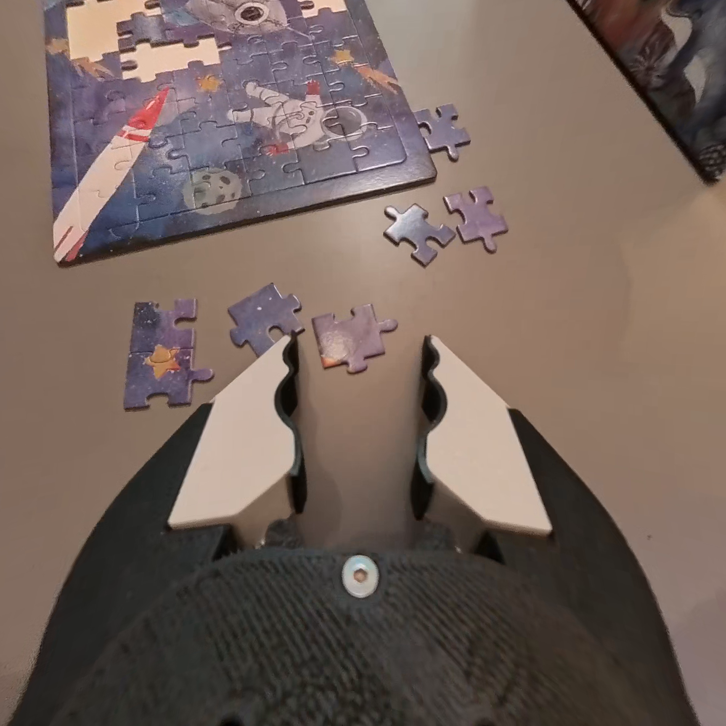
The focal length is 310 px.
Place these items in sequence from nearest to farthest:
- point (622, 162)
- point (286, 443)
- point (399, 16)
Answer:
point (286, 443) → point (622, 162) → point (399, 16)

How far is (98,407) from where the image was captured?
0.475 ft

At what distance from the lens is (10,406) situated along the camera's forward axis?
0.473 ft

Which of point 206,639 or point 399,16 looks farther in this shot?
point 399,16

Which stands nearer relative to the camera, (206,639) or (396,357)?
(206,639)

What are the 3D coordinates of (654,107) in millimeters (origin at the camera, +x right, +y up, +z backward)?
(184, 162, -195)

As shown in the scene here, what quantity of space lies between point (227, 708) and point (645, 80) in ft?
1.091

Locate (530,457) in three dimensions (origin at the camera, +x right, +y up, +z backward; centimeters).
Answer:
(4.1, -2.3, -7.5)

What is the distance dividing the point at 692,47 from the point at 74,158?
0.360 m

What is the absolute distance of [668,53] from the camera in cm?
18.2

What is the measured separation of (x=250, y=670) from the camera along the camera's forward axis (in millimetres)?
40

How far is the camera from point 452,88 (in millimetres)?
198

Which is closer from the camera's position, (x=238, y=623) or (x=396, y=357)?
(x=238, y=623)

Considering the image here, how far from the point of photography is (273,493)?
2.63 inches

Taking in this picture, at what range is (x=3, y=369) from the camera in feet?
0.487

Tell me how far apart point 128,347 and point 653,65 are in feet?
1.130

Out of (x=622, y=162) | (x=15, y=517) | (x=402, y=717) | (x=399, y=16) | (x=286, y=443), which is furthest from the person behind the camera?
(x=399, y=16)

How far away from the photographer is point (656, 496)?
0.137 m

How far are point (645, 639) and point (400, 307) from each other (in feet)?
0.444

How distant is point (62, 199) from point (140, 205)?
0.146 ft

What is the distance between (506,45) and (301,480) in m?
0.299

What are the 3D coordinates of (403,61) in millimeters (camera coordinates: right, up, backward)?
(27, 199, -203)

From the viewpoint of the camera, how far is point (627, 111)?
0.195m
